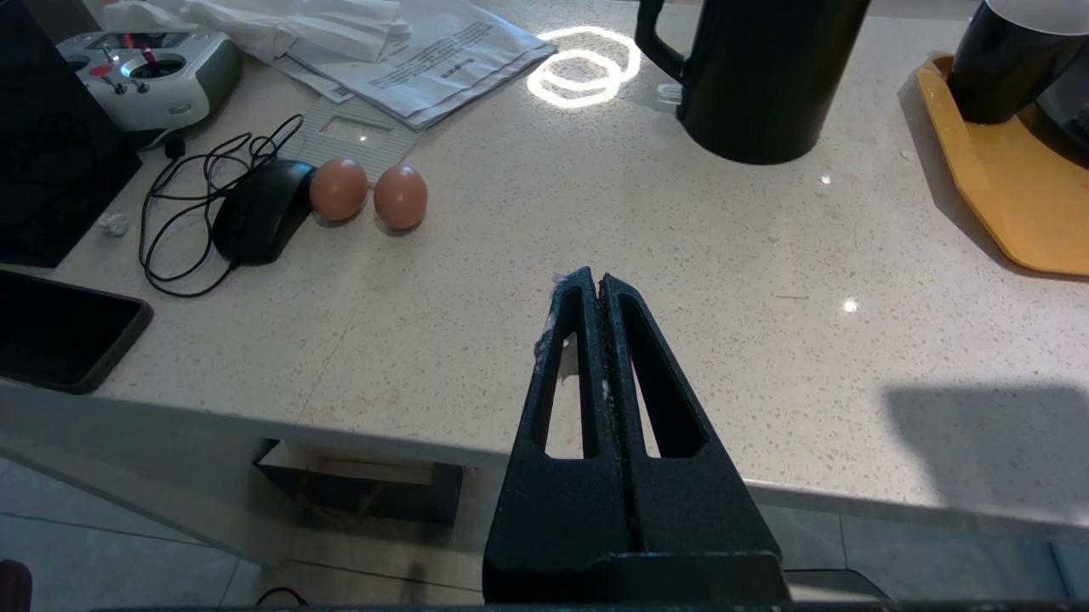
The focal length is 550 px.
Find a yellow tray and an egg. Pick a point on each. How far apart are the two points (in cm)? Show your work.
Yellow tray: at (1023, 185), depth ≈ 49.3 cm
Egg: at (402, 188), depth ≈ 45.5 cm
Offset across the image ≈ 54.9 cm
Depth offset = 49.3 - 45.5 = 3.8 cm
Total distance = √(offset across the image² + depth offset²) = √(54.9² + 3.8²) = 55.0 cm
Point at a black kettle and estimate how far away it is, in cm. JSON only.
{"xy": [758, 75], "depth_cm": 45.8}
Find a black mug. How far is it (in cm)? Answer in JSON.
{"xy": [1026, 35], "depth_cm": 46.6}
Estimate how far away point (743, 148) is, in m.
0.508
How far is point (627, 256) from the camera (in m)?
0.456
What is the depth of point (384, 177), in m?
0.458
